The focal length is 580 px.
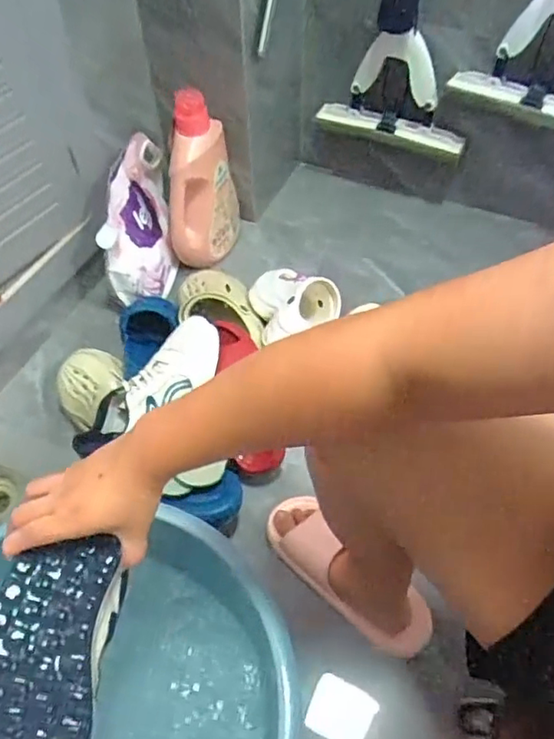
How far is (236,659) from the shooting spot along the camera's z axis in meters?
0.72

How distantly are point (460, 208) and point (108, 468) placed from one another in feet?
3.67

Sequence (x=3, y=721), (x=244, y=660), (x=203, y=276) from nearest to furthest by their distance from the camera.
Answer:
(x=3, y=721)
(x=244, y=660)
(x=203, y=276)

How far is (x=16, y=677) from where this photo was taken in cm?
43.5

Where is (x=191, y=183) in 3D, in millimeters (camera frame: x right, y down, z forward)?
(-153, -332, 1034)

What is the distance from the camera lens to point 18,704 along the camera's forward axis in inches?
16.80

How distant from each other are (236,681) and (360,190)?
103.9cm

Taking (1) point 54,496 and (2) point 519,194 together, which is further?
(2) point 519,194

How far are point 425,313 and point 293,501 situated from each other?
58.2cm

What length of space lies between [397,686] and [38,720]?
476 mm

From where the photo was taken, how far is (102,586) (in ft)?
1.60

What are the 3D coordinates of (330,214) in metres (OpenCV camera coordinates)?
(0.118, -0.341, 1.272)

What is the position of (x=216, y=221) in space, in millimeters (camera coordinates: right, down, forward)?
(-119, -293, 1145)

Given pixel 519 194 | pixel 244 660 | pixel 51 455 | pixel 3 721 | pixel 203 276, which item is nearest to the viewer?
pixel 3 721

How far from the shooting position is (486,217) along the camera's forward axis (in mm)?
1313

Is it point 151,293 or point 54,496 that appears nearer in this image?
point 54,496

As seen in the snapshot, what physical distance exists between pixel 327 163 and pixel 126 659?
43.24 inches

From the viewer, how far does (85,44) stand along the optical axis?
3.452 feet

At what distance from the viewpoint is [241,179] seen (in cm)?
123.1

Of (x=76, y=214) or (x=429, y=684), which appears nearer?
(x=429, y=684)

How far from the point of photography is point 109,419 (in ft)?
2.78

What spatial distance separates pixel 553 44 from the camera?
101.4 centimetres

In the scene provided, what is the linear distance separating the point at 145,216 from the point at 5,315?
0.31 meters
